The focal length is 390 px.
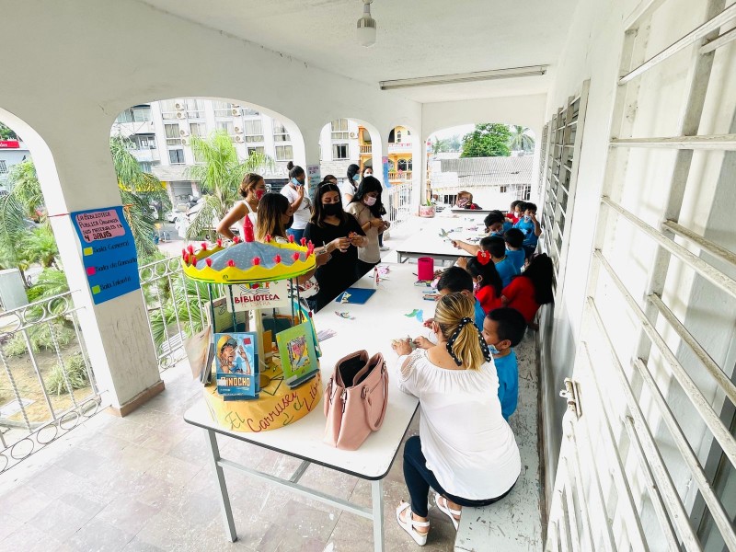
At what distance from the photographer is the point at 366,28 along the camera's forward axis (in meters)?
2.47

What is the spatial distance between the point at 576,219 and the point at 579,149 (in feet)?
1.59

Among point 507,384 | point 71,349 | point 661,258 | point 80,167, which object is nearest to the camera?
point 661,258

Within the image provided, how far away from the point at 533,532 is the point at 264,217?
1863 millimetres

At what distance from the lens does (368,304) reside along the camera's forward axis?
2.64 meters

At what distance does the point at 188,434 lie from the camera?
2.54 meters

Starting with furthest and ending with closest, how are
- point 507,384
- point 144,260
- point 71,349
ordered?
1. point 71,349
2. point 144,260
3. point 507,384

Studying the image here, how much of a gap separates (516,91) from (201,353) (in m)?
8.37

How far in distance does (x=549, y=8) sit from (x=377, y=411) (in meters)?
3.56

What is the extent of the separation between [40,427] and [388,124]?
6.81 metres

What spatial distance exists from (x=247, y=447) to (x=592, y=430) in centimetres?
197

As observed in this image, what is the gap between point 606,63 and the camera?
1730 millimetres

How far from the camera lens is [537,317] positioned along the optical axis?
359 centimetres

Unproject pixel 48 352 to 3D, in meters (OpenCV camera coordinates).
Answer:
(-8.42, 2.02, 10.24)

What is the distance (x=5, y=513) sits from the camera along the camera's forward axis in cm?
201

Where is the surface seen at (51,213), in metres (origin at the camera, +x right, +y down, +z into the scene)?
(-1.91, -0.38, 2.35)

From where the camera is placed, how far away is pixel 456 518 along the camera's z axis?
1767mm

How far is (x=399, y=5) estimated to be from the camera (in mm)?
2975

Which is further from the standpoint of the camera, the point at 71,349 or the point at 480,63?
the point at 71,349

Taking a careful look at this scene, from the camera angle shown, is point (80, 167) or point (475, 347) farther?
point (80, 167)

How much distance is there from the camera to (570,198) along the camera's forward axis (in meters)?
2.46

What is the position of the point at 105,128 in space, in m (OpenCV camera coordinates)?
(-1.65, -0.93, 2.45)

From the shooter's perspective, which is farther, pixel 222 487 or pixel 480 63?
pixel 480 63
